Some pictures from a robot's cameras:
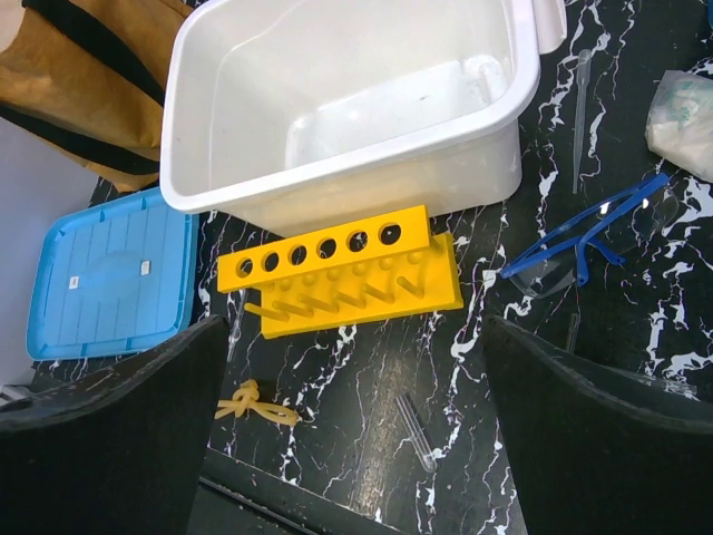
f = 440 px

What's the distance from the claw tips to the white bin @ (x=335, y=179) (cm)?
20.2 cm

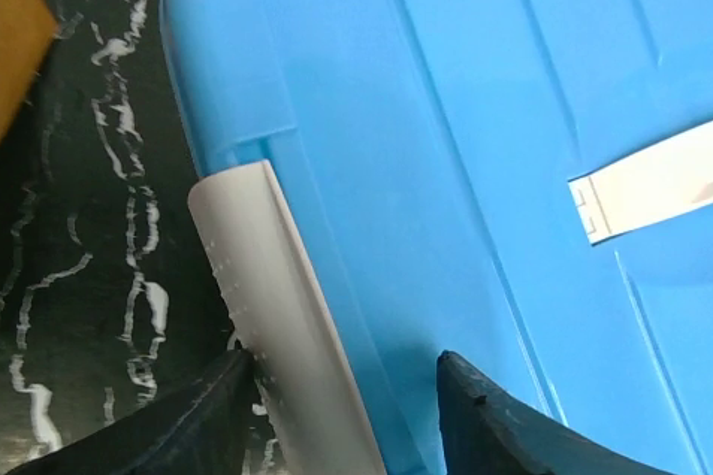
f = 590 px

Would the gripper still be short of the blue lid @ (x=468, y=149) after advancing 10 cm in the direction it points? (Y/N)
N

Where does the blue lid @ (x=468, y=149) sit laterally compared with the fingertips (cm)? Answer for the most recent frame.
right 3.4 cm

